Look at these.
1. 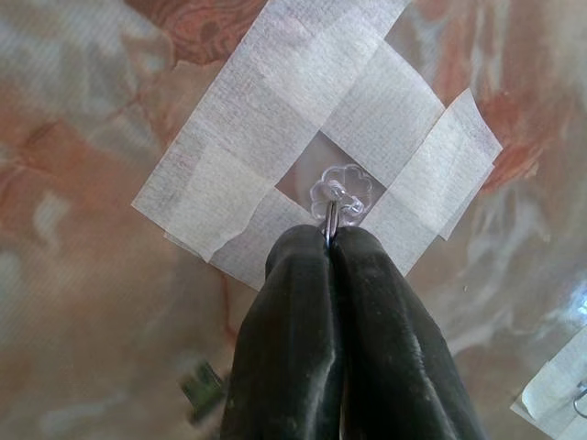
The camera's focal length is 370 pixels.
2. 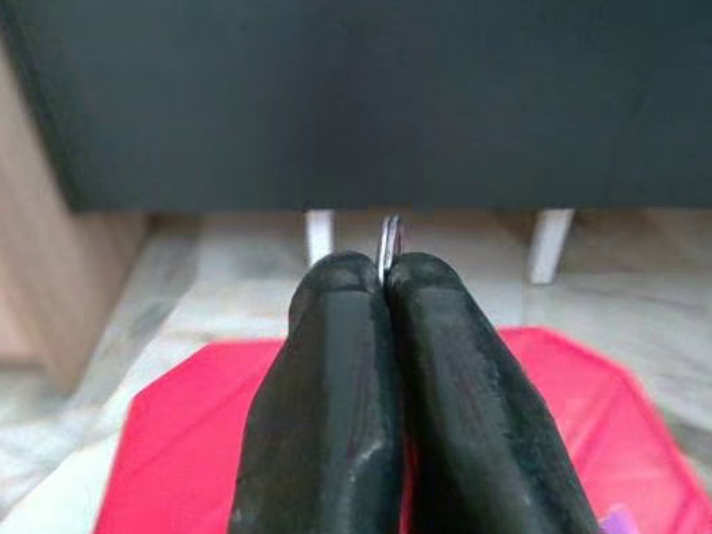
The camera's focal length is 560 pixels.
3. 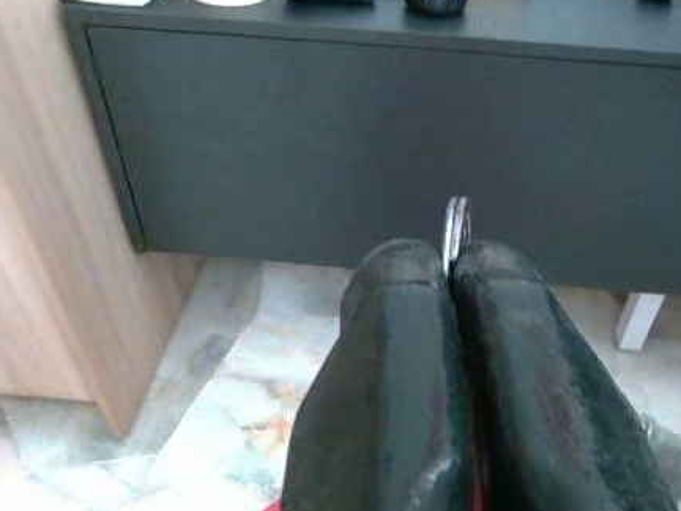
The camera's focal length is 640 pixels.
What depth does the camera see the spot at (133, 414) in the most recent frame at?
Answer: Estimated at 0.945 meters.
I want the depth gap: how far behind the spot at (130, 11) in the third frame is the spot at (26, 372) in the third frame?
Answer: 0.175 meters more distance.
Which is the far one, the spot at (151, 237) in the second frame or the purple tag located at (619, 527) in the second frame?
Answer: My answer is the spot at (151, 237) in the second frame.
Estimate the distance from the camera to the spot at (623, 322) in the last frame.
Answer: I'd say 1.009 meters.
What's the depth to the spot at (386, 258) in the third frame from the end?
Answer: 0.087 meters, roughly.
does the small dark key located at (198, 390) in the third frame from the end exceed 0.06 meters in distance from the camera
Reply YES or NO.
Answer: YES.
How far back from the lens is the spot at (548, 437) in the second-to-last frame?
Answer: Roughly 0.060 meters.
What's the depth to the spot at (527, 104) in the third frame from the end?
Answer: 0.136 meters, roughly.
